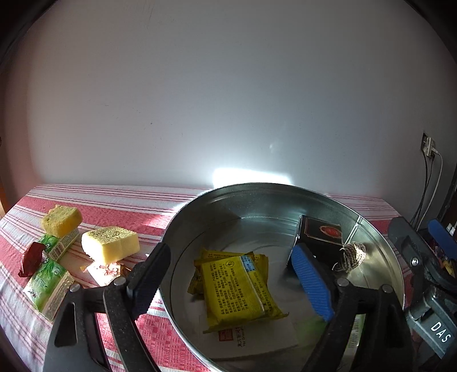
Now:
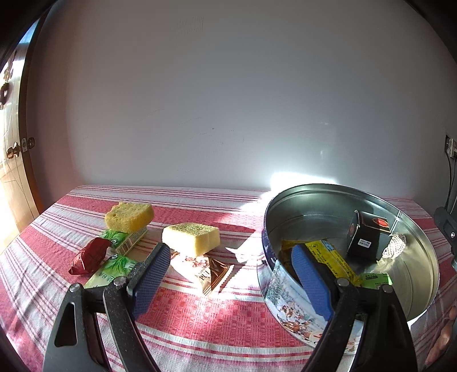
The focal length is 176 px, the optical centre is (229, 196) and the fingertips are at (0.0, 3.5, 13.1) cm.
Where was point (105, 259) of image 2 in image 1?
[41, 263]
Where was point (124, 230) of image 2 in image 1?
[55, 234]
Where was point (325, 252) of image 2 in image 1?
[241, 273]
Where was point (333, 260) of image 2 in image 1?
[248, 286]
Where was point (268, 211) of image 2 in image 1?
[180, 216]
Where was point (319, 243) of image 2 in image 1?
[237, 260]
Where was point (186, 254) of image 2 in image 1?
[99, 261]
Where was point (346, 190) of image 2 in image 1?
[293, 190]
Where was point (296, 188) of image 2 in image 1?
[227, 189]
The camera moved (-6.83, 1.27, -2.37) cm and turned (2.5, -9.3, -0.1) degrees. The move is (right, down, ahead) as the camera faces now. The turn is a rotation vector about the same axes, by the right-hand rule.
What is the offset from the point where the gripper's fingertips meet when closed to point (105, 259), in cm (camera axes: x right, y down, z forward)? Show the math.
Same point in image 1: (41, 263)
Lens distortion: too large to triangulate
Estimated depth: about 16.5 cm
Right of the camera: about -15.0 cm
Down from the camera: about 7.6 cm
Offset = (right, down, depth) - fingertips = (-15.0, 7.6, 16.5) - (0.0, 3.5, 13.1) = (-15.0, 4.1, 3.4) cm
Between the fingers? no
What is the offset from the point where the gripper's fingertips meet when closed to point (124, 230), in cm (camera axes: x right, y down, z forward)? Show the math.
Same point in image 1: (55, 234)
Lens distortion: too large to triangulate
Estimated depth: about 19.5 cm
Right of the camera: about -13.5 cm
Down from the camera: about 4.3 cm
Offset = (right, down, depth) - fingertips = (-13.5, 4.3, 19.5) - (0.0, 3.5, 13.1) = (-13.5, 0.8, 6.4) cm
Between the fingers? no
